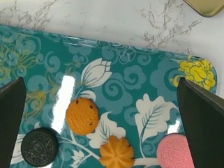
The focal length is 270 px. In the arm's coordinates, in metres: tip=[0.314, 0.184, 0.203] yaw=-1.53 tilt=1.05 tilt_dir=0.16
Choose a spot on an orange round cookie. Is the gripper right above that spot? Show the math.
Orange round cookie: at (82, 116)
Where the gripper would land: (131, 92)
Gap right in the image ≈ -0.058 m
Gap up in the image ≈ -0.028 m
Image right, in the arm's axes = (cos(yaw), sin(yaw)) = (cos(-1.53), sin(-1.53)) = (0.041, -0.999)
Image up, in the arm's axes = (-sin(yaw), cos(yaw)) = (0.999, 0.041)
Move = gap right × image right + gap up × image up = -0.058 × (0.041, -0.999) + (-0.028) × (0.999, 0.041) = (-0.030, 0.057) m
Target = tip + move = (0.314, 0.184) + (-0.030, 0.057) = (0.284, 0.241) m
Distance to move = √((-0.030)² + 0.057²) = 0.064 m
Lined up (within 0.02 m)? 0.064 ≥ 0.02, so no
